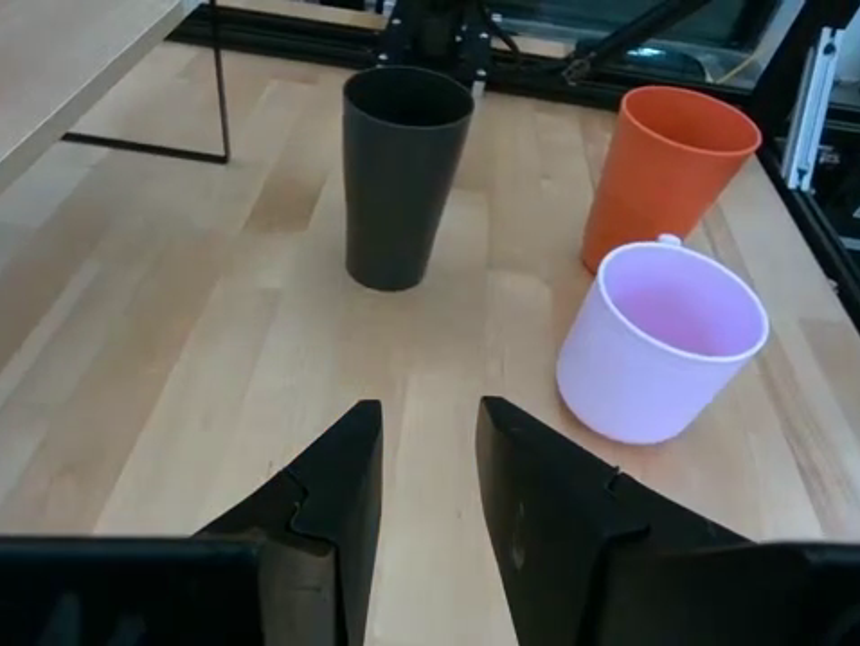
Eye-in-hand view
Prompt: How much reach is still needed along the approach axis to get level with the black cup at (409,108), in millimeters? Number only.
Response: 302

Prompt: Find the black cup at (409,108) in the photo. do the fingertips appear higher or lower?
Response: lower

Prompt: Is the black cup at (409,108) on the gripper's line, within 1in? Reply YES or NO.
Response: NO

